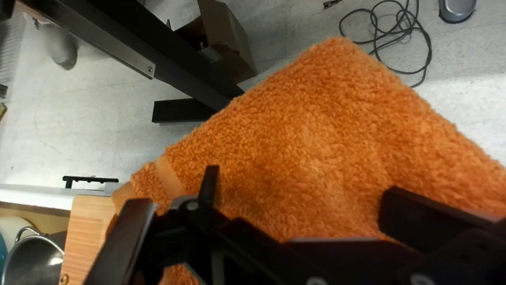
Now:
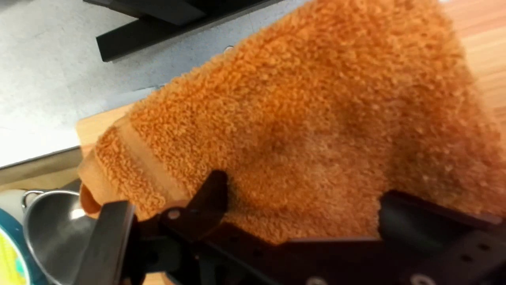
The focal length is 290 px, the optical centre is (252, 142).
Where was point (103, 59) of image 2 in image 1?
[153, 120]
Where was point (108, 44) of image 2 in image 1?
[162, 109]
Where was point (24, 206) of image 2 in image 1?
[17, 239]
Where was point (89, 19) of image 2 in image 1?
[156, 85]
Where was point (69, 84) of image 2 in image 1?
[119, 130]
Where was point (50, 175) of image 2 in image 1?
[53, 216]
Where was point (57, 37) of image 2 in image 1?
[127, 91]
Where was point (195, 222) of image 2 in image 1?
on the gripper
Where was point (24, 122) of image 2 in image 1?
[70, 148]
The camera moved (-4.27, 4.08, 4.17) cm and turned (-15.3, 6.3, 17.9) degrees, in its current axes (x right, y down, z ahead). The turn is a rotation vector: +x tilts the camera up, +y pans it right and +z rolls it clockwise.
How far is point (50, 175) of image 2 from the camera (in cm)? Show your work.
Same point in image 1: (53, 216)
Lens distortion: small
Without the rotation = (53, 216) rotated by (15.3, -6.3, -17.9) degrees = (39, 204)
Parallax in y = 204 - 175 = 29 px
Pixels from centre = 204 - 142 = 62 px
Depth = (focal length × move down - pixels from centre × move ahead) / parallax = (290 × 4.08 - 62 × 4.17) / 29 = (1183.2 - 258.54) / 29 = 924.66 / 29 = 31.9 cm
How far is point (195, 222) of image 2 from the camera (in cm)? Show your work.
Same point in image 1: it moves with the camera, so can't triangulate
Depth by eye ≈ 10.2 cm
